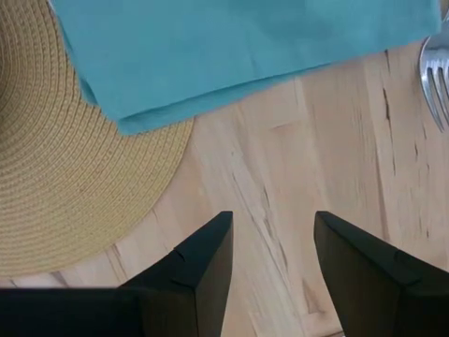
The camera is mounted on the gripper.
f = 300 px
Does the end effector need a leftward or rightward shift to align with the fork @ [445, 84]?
Right.
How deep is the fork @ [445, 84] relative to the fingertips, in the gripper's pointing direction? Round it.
0.12 meters.
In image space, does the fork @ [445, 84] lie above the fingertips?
Yes.
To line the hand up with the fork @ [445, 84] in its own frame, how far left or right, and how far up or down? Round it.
Right 0.13 meters, up 0.04 meters.
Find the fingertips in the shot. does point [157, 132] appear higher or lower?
Higher.
